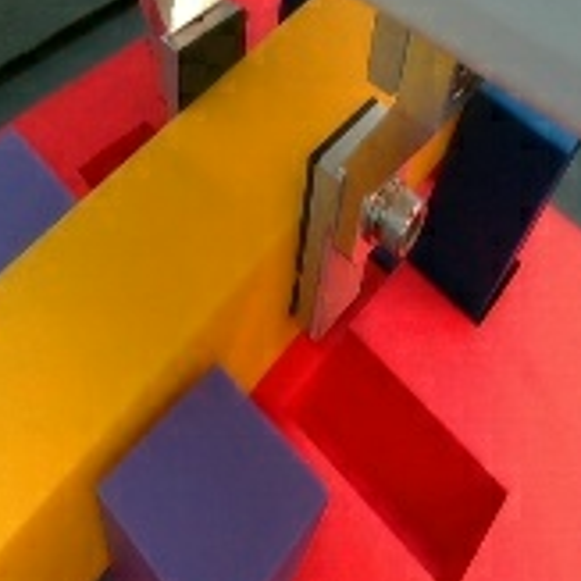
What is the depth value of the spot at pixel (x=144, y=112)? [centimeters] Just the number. 22.4
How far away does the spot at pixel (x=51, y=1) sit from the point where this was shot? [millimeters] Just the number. 313
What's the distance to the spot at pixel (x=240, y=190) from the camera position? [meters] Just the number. 0.121
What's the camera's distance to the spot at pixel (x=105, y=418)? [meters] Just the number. 0.091
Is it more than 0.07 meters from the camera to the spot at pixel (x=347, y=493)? Yep
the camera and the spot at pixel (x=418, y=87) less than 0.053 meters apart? Nope
